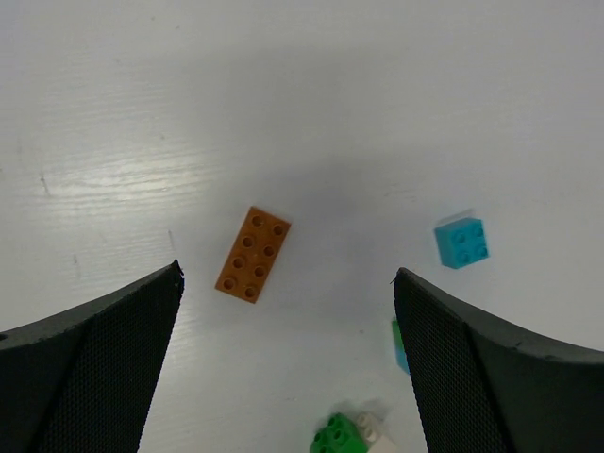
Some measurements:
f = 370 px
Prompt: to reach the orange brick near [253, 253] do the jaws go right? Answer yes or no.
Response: no

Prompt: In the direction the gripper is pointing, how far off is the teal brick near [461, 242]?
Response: roughly 9.1 centimetres

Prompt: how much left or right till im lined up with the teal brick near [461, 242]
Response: 12.8 centimetres to the right

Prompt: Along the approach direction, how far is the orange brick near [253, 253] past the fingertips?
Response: roughly 7.1 centimetres

